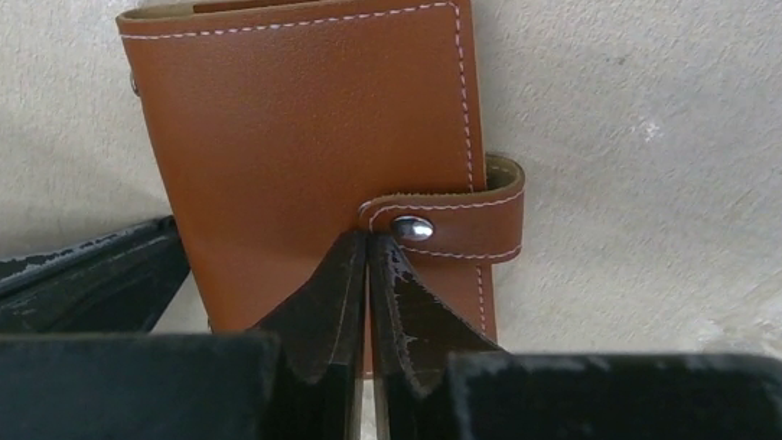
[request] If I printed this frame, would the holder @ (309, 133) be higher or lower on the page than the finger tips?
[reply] Higher
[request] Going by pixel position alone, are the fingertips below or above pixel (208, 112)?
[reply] Below
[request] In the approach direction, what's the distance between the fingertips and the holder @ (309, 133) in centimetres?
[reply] 1.4 centimetres
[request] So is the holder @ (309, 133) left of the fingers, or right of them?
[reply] Left
